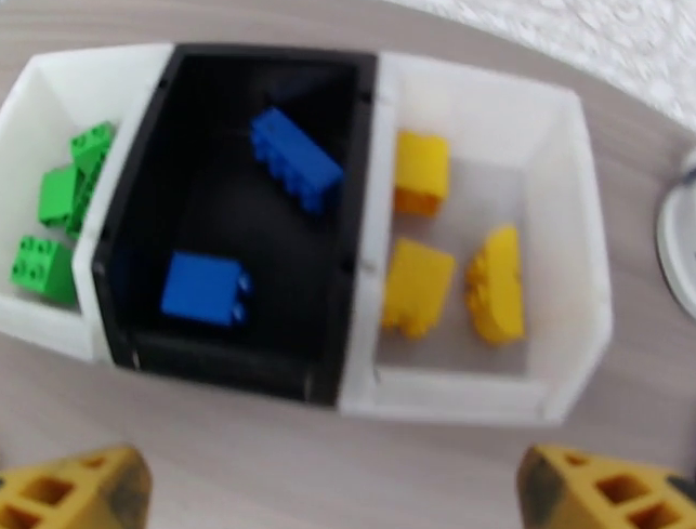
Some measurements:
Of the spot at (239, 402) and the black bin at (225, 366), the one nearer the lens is the black bin at (225, 366).
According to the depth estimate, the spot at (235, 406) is 24 centimeters from the camera.
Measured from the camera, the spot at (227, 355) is 20 centimeters away.
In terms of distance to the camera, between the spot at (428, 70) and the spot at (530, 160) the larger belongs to the spot at (530, 160).
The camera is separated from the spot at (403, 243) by 24 centimeters.
